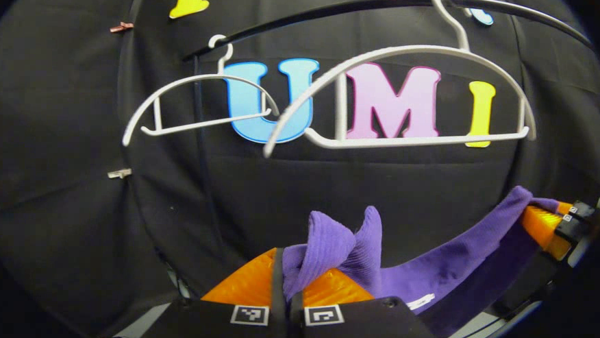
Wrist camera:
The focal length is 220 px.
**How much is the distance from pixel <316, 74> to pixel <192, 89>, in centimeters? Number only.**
41.9

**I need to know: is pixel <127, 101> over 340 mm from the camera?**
yes

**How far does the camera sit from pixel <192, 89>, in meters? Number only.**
0.635

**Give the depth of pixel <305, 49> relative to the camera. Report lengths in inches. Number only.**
22.7

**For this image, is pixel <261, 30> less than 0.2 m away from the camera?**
no

